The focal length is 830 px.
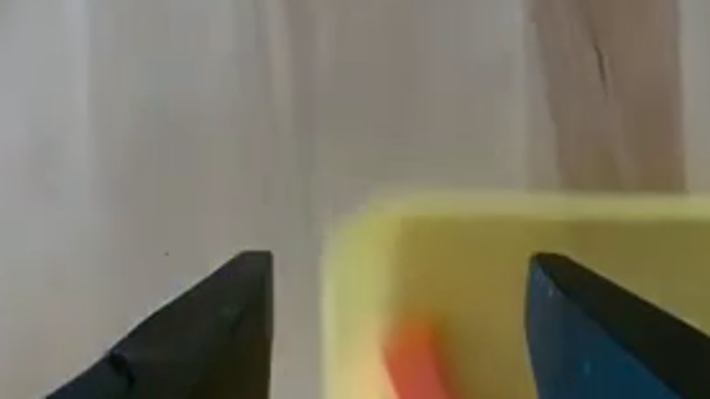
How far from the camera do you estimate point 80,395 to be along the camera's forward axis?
0.221 feet

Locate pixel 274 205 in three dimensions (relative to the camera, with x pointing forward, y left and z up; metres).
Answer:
(0.256, 0.025, -0.002)

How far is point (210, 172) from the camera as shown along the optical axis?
0.257 metres

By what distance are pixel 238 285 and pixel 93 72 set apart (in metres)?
0.185

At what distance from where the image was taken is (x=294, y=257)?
0.842 ft

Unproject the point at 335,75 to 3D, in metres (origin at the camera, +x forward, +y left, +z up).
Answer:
(0.249, 0.006, 0.038)

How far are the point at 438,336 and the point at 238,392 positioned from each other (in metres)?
0.178

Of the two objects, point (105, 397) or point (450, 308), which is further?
point (450, 308)

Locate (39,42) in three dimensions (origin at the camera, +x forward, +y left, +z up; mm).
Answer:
(258, 100, 50)

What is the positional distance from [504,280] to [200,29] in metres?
0.120

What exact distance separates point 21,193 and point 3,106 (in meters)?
0.029

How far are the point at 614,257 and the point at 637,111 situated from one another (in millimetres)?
43

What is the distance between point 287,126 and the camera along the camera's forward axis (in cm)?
25.2

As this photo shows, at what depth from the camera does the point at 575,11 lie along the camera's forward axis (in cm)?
23.9

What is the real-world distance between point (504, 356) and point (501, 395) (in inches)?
0.46

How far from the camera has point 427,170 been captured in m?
0.249

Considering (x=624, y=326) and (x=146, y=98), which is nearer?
(x=624, y=326)

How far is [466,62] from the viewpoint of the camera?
244 millimetres

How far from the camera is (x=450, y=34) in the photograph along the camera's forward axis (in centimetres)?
24.4

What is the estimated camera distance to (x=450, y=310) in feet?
0.829

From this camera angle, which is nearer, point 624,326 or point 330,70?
point 624,326
